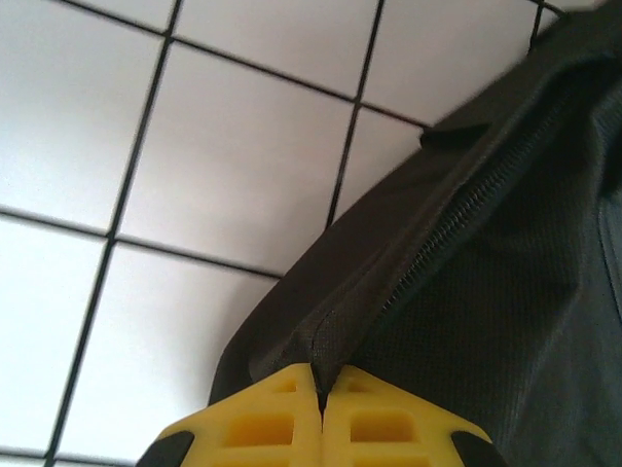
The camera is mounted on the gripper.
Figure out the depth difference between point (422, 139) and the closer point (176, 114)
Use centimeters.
3.0
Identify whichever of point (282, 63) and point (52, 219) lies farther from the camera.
point (282, 63)
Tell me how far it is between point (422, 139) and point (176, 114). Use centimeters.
13.0
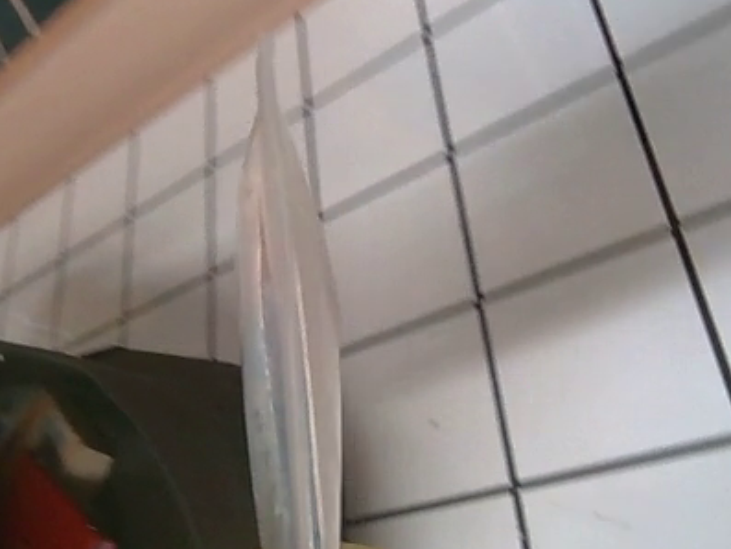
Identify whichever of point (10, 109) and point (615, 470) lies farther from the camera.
point (10, 109)
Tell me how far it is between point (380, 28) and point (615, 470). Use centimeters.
34.3
